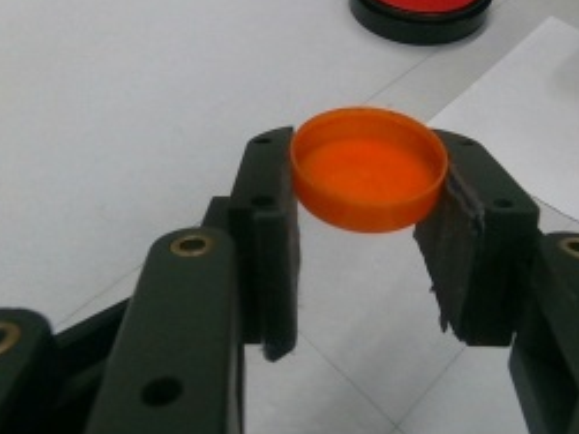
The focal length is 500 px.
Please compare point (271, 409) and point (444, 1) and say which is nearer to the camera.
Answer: Point (271, 409).
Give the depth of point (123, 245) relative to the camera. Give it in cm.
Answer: 17.4 centimeters.
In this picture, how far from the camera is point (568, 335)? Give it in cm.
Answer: 6.3 centimeters.
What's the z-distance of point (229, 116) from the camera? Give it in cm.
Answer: 20.7 centimeters.
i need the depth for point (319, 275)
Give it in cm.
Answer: 16.3 centimeters.
